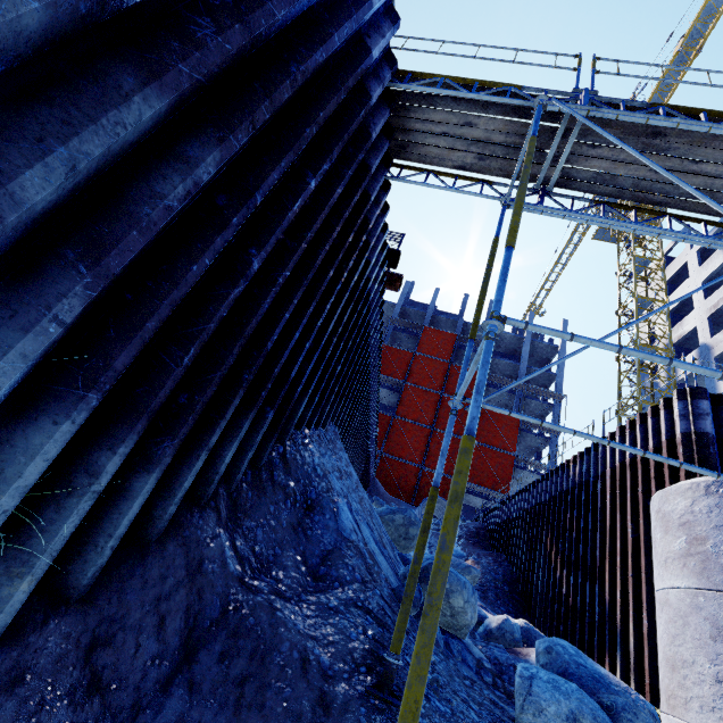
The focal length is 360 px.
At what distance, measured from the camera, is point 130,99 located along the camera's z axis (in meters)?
1.84

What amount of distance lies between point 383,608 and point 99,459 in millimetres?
3465

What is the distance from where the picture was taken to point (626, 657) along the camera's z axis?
833 centimetres

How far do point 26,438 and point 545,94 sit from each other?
6.45 m

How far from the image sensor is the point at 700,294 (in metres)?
30.6

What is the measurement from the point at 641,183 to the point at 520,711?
730cm

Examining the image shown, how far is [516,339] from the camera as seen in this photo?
4431 cm

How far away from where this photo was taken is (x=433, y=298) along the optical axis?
154 ft

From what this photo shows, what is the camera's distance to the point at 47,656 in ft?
6.98

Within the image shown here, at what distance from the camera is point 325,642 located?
10.7 ft

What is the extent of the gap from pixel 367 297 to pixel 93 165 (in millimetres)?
6659

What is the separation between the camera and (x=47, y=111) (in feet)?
5.22

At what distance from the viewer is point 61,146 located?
1610 millimetres

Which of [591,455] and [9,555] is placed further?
[591,455]

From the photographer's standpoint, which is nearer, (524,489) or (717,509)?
(717,509)

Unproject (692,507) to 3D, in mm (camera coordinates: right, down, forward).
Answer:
(4923, 2173, 5414)

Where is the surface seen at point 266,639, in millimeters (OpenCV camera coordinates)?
(-784, 2293, 3006)

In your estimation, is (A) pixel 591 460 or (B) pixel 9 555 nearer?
(B) pixel 9 555

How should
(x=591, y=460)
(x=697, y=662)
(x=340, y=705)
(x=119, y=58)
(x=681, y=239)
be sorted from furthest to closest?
(x=591, y=460), (x=681, y=239), (x=697, y=662), (x=340, y=705), (x=119, y=58)

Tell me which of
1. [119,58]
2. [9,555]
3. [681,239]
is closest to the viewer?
[119,58]

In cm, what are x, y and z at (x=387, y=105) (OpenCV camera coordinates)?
(41, -407, 577)

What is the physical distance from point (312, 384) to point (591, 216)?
5.32 metres

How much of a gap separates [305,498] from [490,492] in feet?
105
